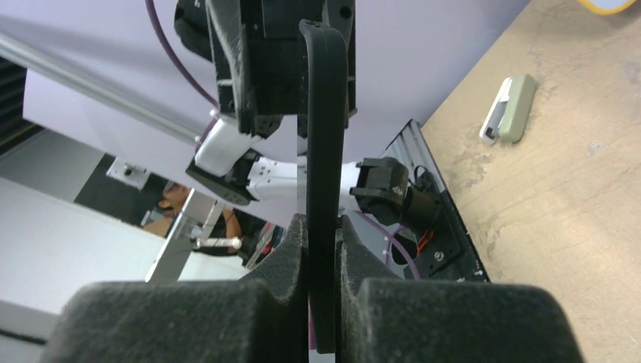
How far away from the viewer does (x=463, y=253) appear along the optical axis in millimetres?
458

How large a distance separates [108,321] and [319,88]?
0.259 feet

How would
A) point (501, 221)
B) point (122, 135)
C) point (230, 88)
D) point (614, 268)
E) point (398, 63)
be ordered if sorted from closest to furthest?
point (230, 88) → point (614, 268) → point (501, 221) → point (398, 63) → point (122, 135)

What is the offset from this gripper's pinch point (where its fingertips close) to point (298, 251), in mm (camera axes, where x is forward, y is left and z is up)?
(-52, 7, -4)

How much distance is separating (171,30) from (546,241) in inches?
28.49

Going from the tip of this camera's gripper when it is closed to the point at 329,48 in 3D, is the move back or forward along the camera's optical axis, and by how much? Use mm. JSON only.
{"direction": "back", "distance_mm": 54}

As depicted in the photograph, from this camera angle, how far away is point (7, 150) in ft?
9.624

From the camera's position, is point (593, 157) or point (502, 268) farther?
point (502, 268)

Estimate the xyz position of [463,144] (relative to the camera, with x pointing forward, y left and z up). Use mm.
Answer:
(564, -236, 73)

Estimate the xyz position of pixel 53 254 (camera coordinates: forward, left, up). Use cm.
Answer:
(249.8, 210.8, -51.9)

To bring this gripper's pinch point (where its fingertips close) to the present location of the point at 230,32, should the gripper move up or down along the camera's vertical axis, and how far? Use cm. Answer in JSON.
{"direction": "up", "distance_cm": 10.2}

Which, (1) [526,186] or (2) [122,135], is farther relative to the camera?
(2) [122,135]

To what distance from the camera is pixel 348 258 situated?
9.2 cm

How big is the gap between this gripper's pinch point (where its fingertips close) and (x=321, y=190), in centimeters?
4.5

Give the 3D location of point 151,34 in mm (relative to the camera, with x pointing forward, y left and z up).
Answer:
(652, 351, 306)

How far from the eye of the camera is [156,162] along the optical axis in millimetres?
1029

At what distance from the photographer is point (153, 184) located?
3.830 ft

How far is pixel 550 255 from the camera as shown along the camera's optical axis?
13.80 inches

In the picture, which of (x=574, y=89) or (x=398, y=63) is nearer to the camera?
(x=574, y=89)

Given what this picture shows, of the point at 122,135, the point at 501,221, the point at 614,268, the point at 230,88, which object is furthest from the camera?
the point at 122,135

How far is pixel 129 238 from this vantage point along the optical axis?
278.3cm

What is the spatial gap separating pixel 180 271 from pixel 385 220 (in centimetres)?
110.5

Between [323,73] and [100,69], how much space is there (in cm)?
81.0

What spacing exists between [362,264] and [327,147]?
37 millimetres

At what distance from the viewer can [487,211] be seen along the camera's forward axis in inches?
17.91

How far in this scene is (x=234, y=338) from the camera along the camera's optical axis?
3.1 centimetres

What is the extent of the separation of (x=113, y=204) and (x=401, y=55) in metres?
1.037
